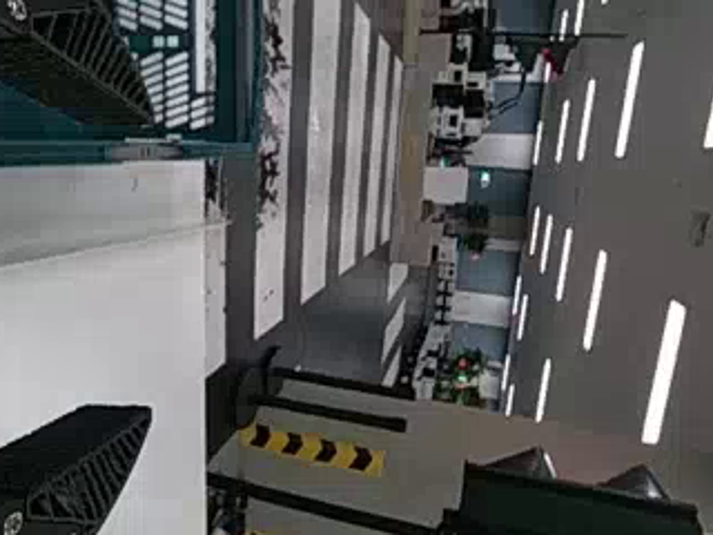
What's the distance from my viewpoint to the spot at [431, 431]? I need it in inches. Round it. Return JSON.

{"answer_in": 110}

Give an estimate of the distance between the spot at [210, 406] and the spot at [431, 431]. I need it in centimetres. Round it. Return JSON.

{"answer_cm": 126}

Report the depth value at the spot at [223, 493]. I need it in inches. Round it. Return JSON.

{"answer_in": 96}

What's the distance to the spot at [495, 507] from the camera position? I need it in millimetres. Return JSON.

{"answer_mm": 1648}

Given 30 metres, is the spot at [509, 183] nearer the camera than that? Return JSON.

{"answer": true}

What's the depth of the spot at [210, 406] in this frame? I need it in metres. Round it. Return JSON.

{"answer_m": 2.30}

